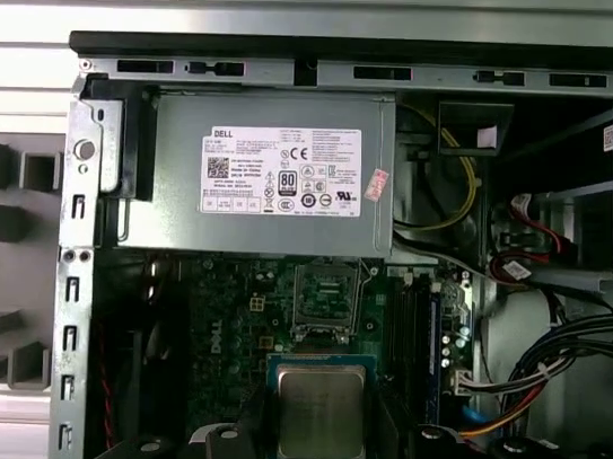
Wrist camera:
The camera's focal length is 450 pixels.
**Question:** Find the depth of the point at x=124, y=142. A rough figure will do.
**Answer:** Close to 20 centimetres.

**Question:** Give me the depth of the point at x=369, y=282. A rough figure will do.
**Answer:** About 36 centimetres from the camera.

**Question:** Am I right that the point at x=149, y=275 is closer to the camera than the point at x=49, y=325, or not?
**Answer:** Yes.

**Question:** Now find how far the point at x=314, y=343 is from the point at x=369, y=282. A rough figure will do.
**Answer:** My estimate is 6 centimetres.

**Question:** Tell me: the point at x=314, y=343 or the point at x=164, y=451, which is nearer the camera?
**Answer:** The point at x=164, y=451 is nearer the lens.

**Question:** What's the straight distance from the point at x=149, y=275 over to the point at x=124, y=142? A rough figure will do.
**Answer:** That's roughly 12 centimetres.

**Question:** 49 centimetres — is the point at x=466, y=74 closer than that to the camera?
**Answer:** Yes.

